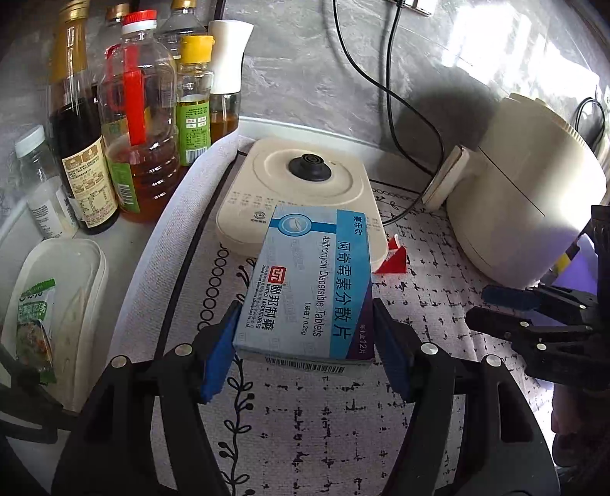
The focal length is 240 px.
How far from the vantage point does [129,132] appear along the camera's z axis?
142 mm

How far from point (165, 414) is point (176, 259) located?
0.570 feet

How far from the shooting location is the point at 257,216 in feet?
0.722

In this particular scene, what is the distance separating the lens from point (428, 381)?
0.059 meters

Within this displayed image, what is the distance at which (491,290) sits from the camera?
165mm

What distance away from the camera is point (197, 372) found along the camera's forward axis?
0.069 m

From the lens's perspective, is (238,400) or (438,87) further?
(438,87)

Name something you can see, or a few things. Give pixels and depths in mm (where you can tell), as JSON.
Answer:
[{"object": "white lidded tub", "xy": [63, 305]}, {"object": "patterned mat", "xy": [305, 440], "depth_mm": 126}]

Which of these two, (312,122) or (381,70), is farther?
(312,122)

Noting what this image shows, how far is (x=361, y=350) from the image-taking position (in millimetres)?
97

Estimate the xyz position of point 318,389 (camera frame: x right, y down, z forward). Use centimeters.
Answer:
(1.0, 10.5, 15.4)

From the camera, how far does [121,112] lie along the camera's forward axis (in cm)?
12.9

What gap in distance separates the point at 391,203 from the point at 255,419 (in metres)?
0.327

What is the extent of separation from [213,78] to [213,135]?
0.254ft

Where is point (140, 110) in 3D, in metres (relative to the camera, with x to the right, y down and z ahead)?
(-0.137, -0.114, 0.137)

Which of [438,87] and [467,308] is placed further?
[438,87]

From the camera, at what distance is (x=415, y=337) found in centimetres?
8.3

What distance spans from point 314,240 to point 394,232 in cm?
19.4
